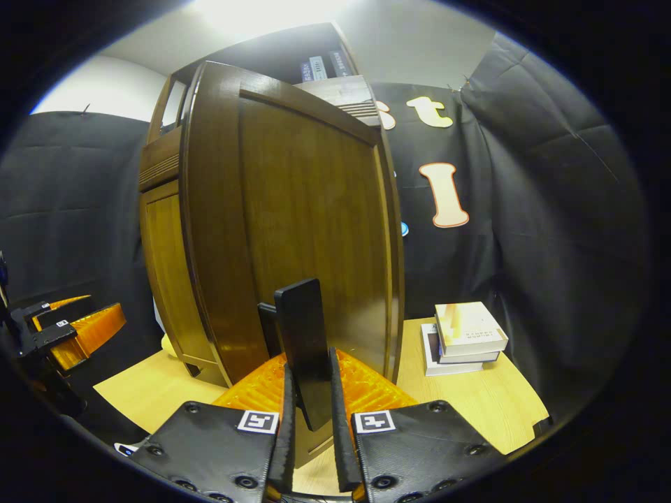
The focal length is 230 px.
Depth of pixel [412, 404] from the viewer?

Approximately 7.0cm

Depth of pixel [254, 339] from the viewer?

Approximately 14.0cm

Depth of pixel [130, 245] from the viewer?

Approximately 75.6cm

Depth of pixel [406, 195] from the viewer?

Approximately 90.9cm

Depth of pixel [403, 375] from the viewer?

Approximately 51.9cm

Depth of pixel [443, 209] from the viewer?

Approximately 88.6cm

